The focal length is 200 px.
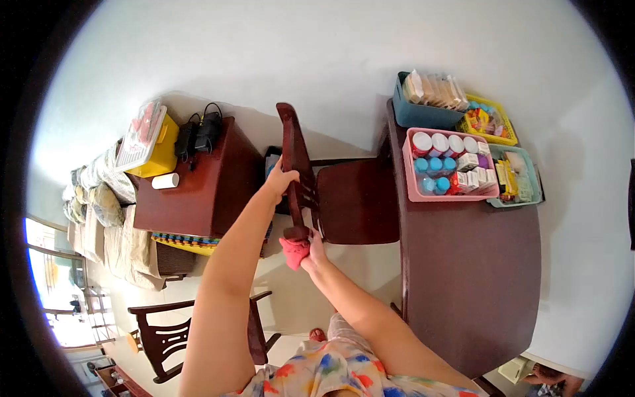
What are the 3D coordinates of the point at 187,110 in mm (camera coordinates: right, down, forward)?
(-708, -453, 698)

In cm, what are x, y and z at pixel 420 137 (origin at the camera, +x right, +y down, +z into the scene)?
(26.6, -21.3, 58.0)

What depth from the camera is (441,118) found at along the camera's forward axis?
0.67 metres

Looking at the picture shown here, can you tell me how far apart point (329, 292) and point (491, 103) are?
101.5 cm

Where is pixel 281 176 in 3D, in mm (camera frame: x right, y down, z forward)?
(-131, -68, 476)

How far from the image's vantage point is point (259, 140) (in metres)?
1.03

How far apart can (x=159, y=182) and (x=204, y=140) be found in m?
0.33

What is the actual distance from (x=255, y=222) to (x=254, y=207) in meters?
0.03

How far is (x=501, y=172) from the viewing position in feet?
1.90

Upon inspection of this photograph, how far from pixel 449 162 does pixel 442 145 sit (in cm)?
7.4

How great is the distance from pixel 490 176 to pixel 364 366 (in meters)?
0.67

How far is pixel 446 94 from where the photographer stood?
55.6 centimetres

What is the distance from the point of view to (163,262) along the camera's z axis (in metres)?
0.91

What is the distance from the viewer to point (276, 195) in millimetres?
446

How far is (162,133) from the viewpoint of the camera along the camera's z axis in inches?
23.44

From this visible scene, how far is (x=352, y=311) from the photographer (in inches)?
15.49

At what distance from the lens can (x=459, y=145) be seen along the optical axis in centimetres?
58.0
